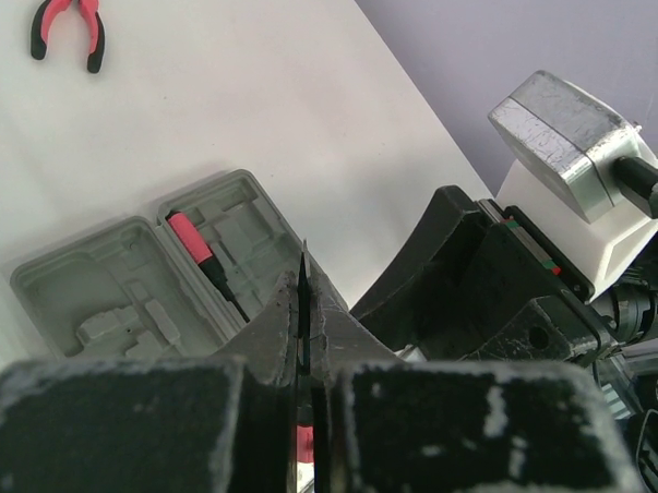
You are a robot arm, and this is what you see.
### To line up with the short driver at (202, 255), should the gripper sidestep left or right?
left

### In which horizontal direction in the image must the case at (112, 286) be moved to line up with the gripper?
right

